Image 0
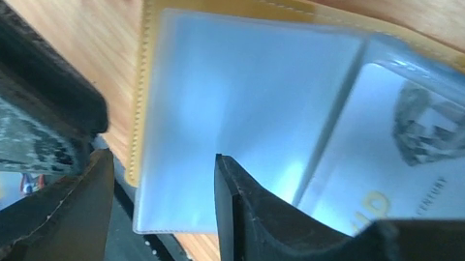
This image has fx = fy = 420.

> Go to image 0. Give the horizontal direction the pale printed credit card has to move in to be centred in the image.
left
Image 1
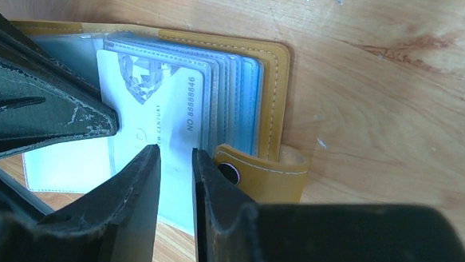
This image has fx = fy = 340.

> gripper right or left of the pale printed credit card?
right
